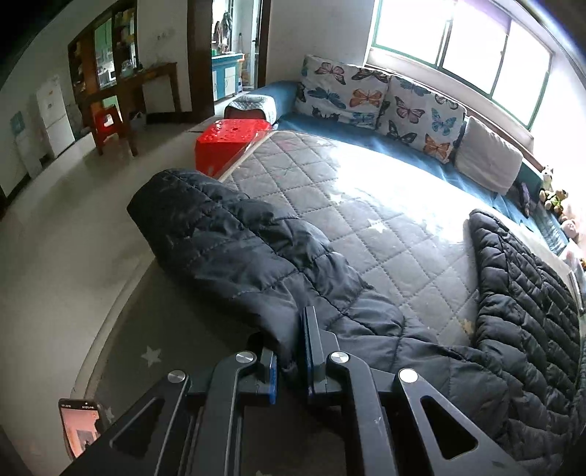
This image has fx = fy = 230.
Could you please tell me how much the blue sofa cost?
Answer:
Sorry, the photo can't show that.
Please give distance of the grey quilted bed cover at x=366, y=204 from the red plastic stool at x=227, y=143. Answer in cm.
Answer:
74.4 centimetres.
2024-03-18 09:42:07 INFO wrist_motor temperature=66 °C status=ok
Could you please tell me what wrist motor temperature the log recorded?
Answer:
The log recorded a wrist motor temperature of 66 °C.
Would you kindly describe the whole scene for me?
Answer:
A dark quilted garment is spread over a grey quilted surface with a star pattern, with black gripper fingers at the bottom of the view. Behind it, a blue sofa with patterned cushions sits beneath a bright window. To the left there is an open floor, a doorway and a wooden table with a mirror.
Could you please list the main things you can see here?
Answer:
I can see a dark quilted jacket, a grey quilted cover, a blue sofa with cushions, a red object, a phone, a wooden table, a window and black gripper fingers.
